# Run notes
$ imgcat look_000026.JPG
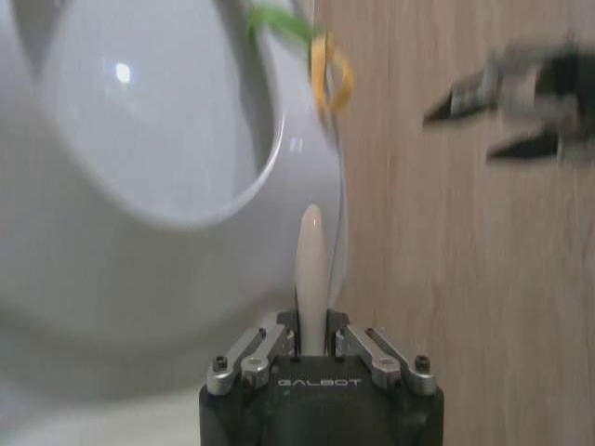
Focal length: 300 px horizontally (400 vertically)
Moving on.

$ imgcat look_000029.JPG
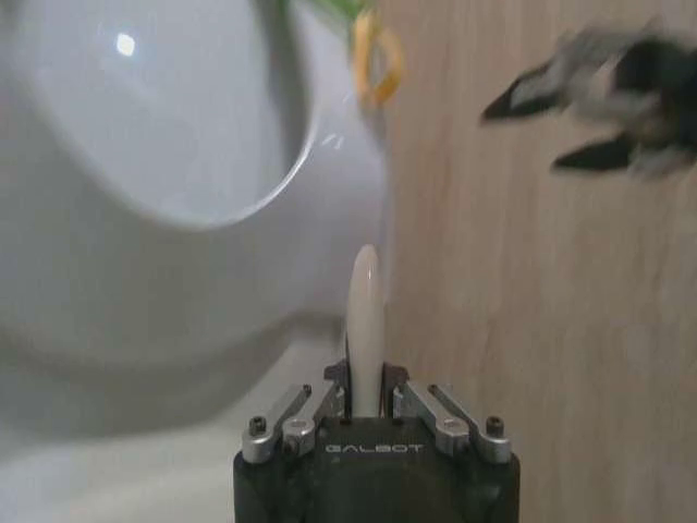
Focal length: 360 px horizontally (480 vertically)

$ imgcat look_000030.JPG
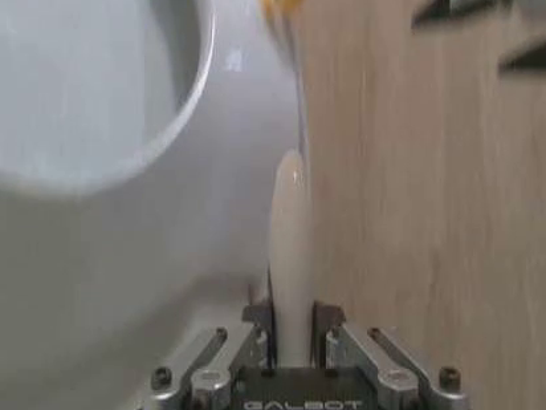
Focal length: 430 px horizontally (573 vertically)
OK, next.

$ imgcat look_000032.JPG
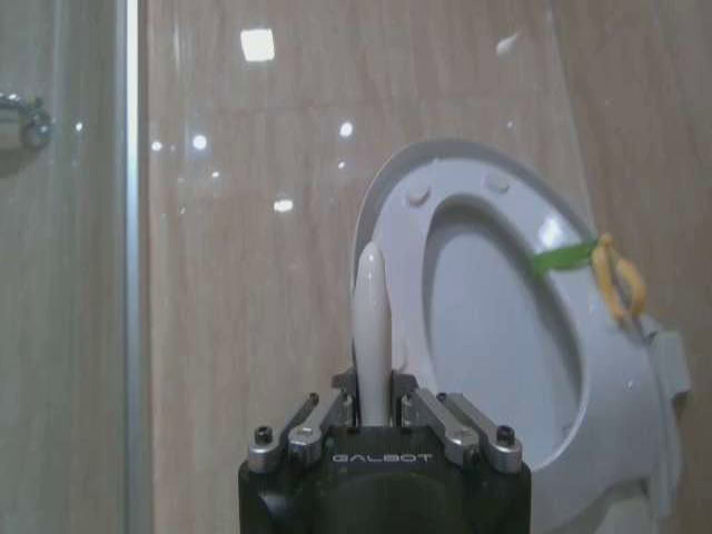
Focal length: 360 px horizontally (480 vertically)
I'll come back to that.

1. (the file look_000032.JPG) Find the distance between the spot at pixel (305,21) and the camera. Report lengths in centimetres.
The spot at pixel (305,21) lies at roughly 93 centimeters from the camera.
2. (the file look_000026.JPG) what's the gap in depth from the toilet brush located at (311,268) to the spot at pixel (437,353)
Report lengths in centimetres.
Seen from the camera, the spot at pixel (437,353) lies further off than the toilet brush located at (311,268) by about 40 centimeters.
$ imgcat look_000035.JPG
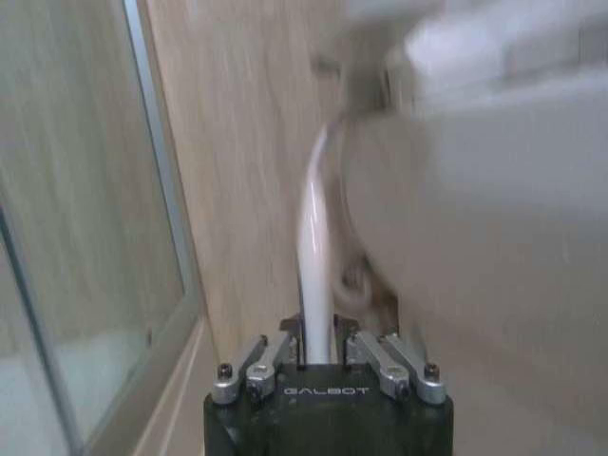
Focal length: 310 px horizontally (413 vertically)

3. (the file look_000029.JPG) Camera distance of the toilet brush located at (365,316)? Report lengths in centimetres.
Measured from the camera, the toilet brush located at (365,316) is 18 centimeters away.
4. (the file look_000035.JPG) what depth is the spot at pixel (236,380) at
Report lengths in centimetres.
In camera coordinates, the spot at pixel (236,380) has a depth of 12 centimeters.
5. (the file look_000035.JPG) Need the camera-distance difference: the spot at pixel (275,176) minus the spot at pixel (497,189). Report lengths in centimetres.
Behind the spot at pixel (497,189), at a greater camera distance, sits the spot at pixel (275,176), by 42 centimeters.
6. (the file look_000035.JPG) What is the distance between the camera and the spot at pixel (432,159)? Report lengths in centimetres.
The camera is separated from the spot at pixel (432,159) by 28 centimeters.
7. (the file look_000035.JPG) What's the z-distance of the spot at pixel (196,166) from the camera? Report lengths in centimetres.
The camera is separated from the spot at pixel (196,166) by 64 centimeters.
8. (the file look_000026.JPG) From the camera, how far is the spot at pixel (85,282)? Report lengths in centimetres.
From the lens, the spot at pixel (85,282) is about 20 centimeters away.
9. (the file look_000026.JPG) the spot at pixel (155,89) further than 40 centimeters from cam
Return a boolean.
False
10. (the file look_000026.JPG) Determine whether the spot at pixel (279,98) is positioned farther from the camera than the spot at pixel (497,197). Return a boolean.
False
